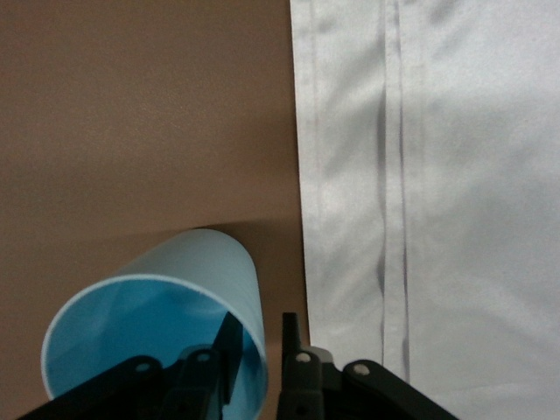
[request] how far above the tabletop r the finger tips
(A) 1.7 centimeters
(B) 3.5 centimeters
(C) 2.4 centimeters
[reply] (B)
